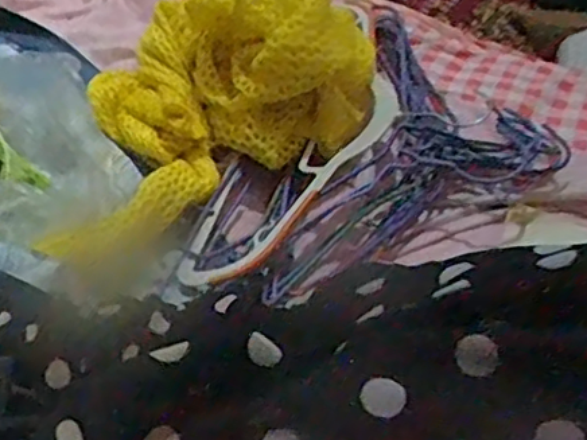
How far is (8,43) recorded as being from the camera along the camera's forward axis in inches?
29.61

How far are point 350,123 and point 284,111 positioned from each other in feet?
0.233

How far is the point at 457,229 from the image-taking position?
650mm

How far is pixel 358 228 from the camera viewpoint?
650mm

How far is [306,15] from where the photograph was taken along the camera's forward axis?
2.033 feet

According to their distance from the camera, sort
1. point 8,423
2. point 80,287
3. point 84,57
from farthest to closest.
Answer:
point 84,57 > point 80,287 > point 8,423

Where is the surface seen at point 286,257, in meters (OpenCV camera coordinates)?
(-0.006, 0.031, 0.630)

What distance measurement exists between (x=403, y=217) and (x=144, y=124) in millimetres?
238

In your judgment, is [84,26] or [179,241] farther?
[84,26]

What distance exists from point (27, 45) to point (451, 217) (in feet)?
1.480

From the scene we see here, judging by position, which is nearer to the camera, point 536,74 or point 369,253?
point 369,253

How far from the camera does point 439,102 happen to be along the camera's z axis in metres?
0.747

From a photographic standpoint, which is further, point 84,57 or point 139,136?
point 84,57

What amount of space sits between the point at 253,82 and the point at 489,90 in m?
0.279

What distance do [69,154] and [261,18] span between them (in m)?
0.205

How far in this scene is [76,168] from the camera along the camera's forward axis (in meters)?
0.658

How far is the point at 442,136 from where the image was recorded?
657 mm

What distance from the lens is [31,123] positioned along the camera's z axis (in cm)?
66.3

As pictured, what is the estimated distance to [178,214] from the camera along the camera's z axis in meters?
0.612

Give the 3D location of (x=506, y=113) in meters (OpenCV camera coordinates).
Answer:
(0.192, -0.096, 0.691)

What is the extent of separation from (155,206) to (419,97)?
28.8cm

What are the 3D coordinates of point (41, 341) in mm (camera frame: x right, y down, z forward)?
(-121, 58, 365)

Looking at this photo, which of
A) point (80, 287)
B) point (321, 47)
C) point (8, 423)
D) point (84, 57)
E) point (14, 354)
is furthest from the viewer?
point (84, 57)
